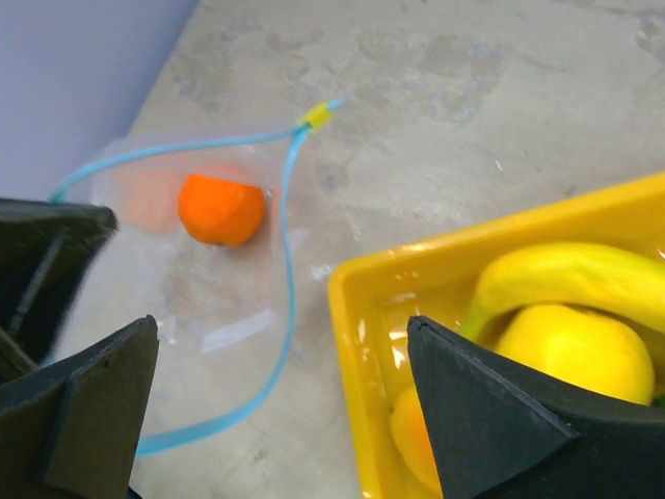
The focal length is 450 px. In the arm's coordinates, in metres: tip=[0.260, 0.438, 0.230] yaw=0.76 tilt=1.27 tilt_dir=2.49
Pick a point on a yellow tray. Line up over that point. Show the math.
Yellow tray: pixel (654, 215)
Spot straight below the gripper: (419, 400)
Offset right in the image ≈ 0.153 m
Offset up in the image ≈ 0.090 m
Image right, in the arm's axes = (cos(yaw), sin(yaw)) = (cos(0.76), sin(0.76)) = (0.725, 0.689)
Image up, in the arm's axes = (-sin(yaw), cos(yaw)) = (-0.689, 0.725)
Move = offset right × image right + offset up × image up = 0.153 × (0.725, 0.689) + 0.090 × (-0.689, 0.725) = (0.049, 0.171) m
New position = tip + move = (0.260, 0.438) + (0.049, 0.171) = (0.309, 0.609) m
Distance to move = √(0.049² + 0.171²) = 0.178 m
Lined up already (within 0.02 m)? 0.178 ≥ 0.02, so no
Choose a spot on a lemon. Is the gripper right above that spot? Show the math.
Lemon: pixel (568, 342)
Spot straight below the gripper: (419, 400)
Offset right in the image ≈ 0.093 m
Offset up in the image ≈ 0.017 m
Image right, in the arm's axes = (cos(yaw), sin(yaw)) = (cos(0.76), sin(0.76)) = (0.725, 0.689)
Image up, in the arm's axes = (-sin(yaw), cos(yaw)) = (-0.689, 0.725)
Move = offset right × image right + offset up × image up = 0.093 × (0.725, 0.689) + 0.017 × (-0.689, 0.725) = (0.056, 0.076) m
New position = tip + move = (0.260, 0.438) + (0.056, 0.076) = (0.316, 0.514) m
Distance to move = √(0.056² + 0.076²) = 0.094 m
Lined up (within 0.02 m)? 0.094 ≥ 0.02, so no
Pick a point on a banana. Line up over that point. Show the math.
Banana: pixel (586, 274)
Spot straight below the gripper: (419, 400)
Offset right in the image ≈ 0.108 m
Offset up in the image ≈ 0.050 m
Image right, in the arm's axes = (cos(yaw), sin(yaw)) = (cos(0.76), sin(0.76)) = (0.725, 0.689)
Image up, in the arm's axes = (-sin(yaw), cos(yaw)) = (-0.689, 0.725)
Move = offset right × image right + offset up × image up = 0.108 × (0.725, 0.689) + 0.050 × (-0.689, 0.725) = (0.044, 0.111) m
New position = tip + move = (0.260, 0.438) + (0.044, 0.111) = (0.304, 0.549) m
Distance to move = √(0.044² + 0.111²) = 0.119 m
Lined up already (within 0.02 m)? 0.119 ≥ 0.02, so no
